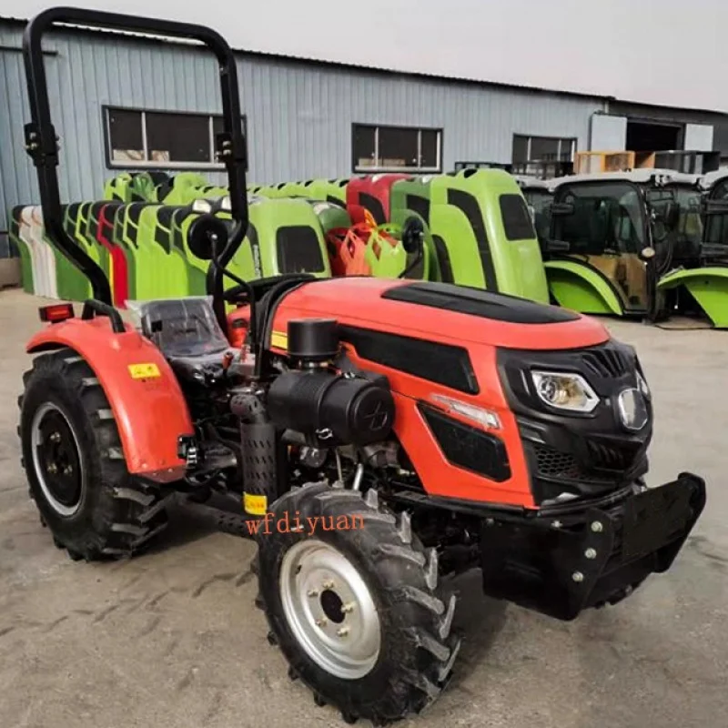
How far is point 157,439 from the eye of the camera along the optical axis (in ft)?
8.89

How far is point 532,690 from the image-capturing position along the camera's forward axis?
2316mm

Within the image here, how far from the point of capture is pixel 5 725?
2.16 meters

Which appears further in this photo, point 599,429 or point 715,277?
point 715,277

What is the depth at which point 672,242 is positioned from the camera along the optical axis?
896 cm

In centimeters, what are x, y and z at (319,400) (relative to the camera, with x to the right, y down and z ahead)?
(-12, 10, 216)

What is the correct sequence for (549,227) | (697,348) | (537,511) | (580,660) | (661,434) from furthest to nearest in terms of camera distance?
(549,227) → (697,348) → (661,434) → (580,660) → (537,511)

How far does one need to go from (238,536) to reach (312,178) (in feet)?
43.4

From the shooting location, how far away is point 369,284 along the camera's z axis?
2674 millimetres

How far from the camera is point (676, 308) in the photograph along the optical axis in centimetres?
951

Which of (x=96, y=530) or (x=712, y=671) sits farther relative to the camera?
(x=96, y=530)

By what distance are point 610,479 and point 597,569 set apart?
29 cm

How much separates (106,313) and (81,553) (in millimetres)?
907

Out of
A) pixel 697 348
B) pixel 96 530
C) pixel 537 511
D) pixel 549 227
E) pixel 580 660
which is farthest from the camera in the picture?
pixel 549 227

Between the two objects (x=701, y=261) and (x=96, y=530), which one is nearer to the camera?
(x=96, y=530)

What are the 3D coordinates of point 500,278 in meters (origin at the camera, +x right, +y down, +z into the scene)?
(1.40, -0.87, 8.34)

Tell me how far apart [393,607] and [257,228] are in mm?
6228

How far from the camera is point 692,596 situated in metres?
2.89

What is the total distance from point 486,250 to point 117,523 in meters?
6.20

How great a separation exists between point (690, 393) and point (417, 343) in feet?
14.2

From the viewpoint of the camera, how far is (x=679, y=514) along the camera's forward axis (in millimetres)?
2215

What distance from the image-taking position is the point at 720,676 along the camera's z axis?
240cm

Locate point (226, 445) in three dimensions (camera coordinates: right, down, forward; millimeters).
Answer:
(-495, 293, 2922)
